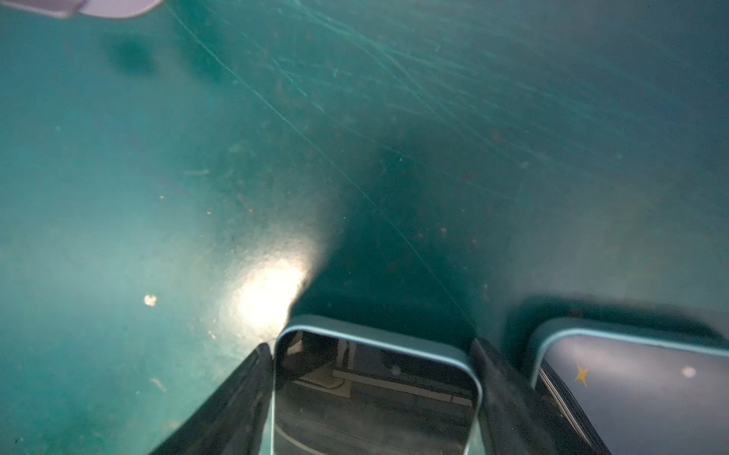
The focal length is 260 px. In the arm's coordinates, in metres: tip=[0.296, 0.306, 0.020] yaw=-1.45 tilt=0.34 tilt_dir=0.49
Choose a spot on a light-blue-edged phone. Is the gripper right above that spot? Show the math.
Light-blue-edged phone: at (375, 397)
Spot straight below the gripper: (364, 355)
Offset right in the picture ≈ 0.005 m
Offset up in the picture ≈ -0.010 m
Picture right, in the arm's axes = (cos(yaw), sin(yaw)) = (cos(-1.45), sin(-1.45)) = (0.121, -0.993)
Picture up, in the arm's axes = (-sin(yaw), cos(yaw)) = (0.993, 0.121)
Move = offset right * picture right + offset up * picture up = 0.005 * (0.121, -0.993) + (-0.010) * (0.993, 0.121) = (-0.009, -0.006) m
Target = tip + move = (0.296, 0.306) + (-0.009, -0.006) = (0.287, 0.300) m
Distance to move = sqrt((-0.009)^2 + (-0.006)^2) = 0.011 m
Lined up (within 0.02 m)? 0.011 < 0.02, so yes
